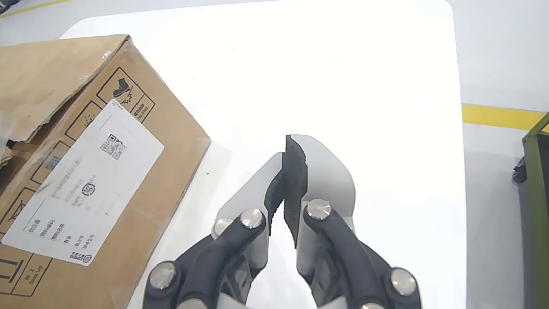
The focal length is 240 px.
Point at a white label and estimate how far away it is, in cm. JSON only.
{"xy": [76, 180], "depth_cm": 18.8}
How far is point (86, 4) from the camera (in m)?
2.490
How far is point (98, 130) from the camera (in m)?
0.199
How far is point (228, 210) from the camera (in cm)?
9.1
